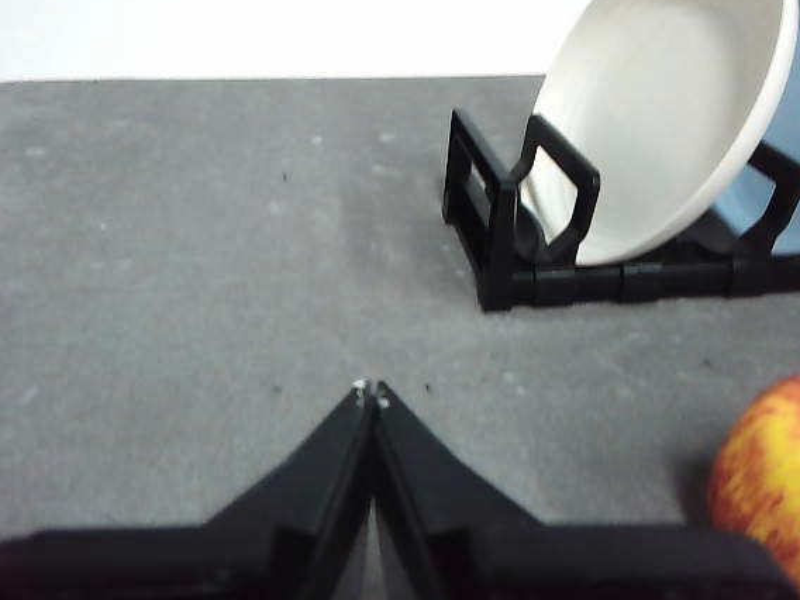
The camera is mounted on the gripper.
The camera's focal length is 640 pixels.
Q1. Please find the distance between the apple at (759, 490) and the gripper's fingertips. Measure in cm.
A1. Approximately 14 centimeters.

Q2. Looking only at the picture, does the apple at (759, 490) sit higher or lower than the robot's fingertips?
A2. In the picture, the apple at (759, 490) appears lower than the robot's fingertips.

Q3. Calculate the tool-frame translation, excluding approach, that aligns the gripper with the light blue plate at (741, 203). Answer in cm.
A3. It's 25 centimeters right and 3 centimeters down in the gripper's frame.

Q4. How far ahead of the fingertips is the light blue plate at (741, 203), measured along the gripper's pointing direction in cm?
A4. About 30 centimeters, forward only.

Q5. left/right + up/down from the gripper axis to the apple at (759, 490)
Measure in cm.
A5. In the tool frame, pointing the fingers straight at the apple at (759, 490) calls for a shift of 12 centimeters right and 6 centimeters down.

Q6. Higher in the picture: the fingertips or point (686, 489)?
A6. In the picture, the fingertips appear higher than point (686, 489).

